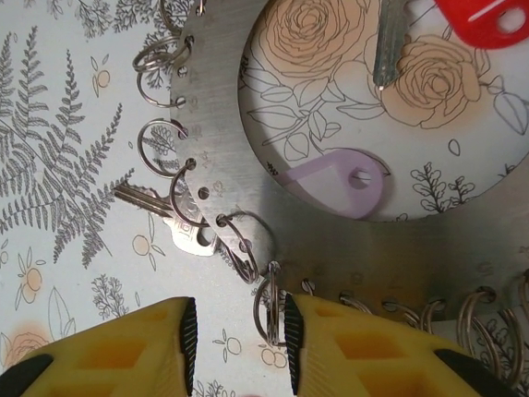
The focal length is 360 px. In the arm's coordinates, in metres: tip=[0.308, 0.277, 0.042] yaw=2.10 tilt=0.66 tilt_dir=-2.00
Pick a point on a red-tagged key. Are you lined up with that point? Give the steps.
Red-tagged key: pixel (392, 19)
Going straight down, the gripper lands at: (275, 289)
Error right in the image ≈ 0.041 m
Error up in the image ≈ 0.082 m
Image right, in the arm's axes = (cos(yaw), sin(yaw)) = (cos(2.10), sin(2.10)) = (-0.505, 0.863)
Image up, in the arm's axes = (-sin(yaw), cos(yaw)) = (-0.863, -0.505)
Move = error right * image right + error up * image up = 0.041 * (-0.505, 0.863) + 0.082 * (-0.863, -0.505) = (-0.091, -0.006) m
New position = tip + move = (0.308, 0.277) + (-0.091, -0.006) = (0.217, 0.271) m
Distance to move = sqrt((-0.091)^2 + (-0.006)^2) = 0.091 m
Lined up (within 0.02 m)? 0.091 >= 0.02, so no
